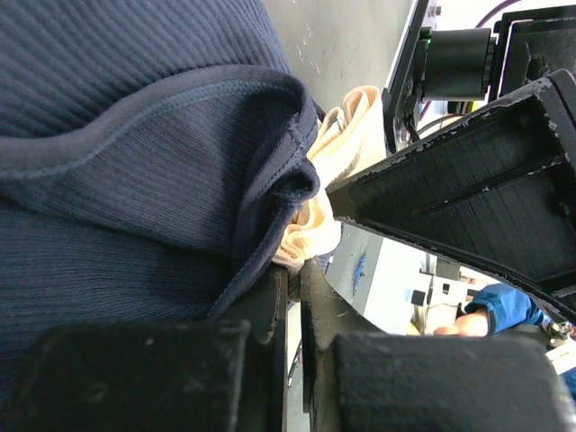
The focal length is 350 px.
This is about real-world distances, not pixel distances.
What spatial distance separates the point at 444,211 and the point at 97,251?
0.108 meters

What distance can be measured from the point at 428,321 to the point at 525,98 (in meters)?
0.808

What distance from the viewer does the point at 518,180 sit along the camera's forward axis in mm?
113

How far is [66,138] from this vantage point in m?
0.061

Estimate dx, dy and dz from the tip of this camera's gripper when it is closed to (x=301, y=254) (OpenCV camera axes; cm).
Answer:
(0.2, -0.6, -2.3)

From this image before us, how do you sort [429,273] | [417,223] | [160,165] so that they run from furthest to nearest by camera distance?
[429,273] > [417,223] > [160,165]

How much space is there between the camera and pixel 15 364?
0.066 metres

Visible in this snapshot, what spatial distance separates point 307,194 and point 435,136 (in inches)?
2.03

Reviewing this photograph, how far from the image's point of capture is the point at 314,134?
101mm

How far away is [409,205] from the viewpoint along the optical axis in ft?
0.422

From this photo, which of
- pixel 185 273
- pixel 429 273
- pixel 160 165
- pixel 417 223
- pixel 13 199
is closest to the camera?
pixel 13 199

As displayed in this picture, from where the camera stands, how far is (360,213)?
0.450 feet

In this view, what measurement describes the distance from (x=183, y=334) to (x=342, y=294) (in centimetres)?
22.8

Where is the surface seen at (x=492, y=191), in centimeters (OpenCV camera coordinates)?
(6.7, -0.8, 11.7)

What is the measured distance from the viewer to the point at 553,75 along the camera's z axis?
101mm

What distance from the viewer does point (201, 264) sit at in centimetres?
10.8

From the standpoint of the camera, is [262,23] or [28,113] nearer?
[28,113]

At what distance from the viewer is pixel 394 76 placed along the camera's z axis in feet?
0.978

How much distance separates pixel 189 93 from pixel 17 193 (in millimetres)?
40

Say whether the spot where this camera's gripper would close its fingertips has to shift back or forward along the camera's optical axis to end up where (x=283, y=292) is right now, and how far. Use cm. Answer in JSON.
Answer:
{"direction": "back", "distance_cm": 5.0}

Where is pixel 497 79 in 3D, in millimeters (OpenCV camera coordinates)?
(175, -117, 297)

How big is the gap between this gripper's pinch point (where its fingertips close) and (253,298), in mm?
56

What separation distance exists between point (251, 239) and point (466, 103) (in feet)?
0.998

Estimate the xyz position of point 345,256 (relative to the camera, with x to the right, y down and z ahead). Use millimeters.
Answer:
(37, 28, 249)

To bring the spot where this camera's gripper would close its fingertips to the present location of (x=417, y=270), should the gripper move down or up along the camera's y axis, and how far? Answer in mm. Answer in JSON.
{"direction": "down", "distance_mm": 88}

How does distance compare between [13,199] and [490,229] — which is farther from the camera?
[490,229]

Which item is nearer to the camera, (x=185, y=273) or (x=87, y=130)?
(x=87, y=130)
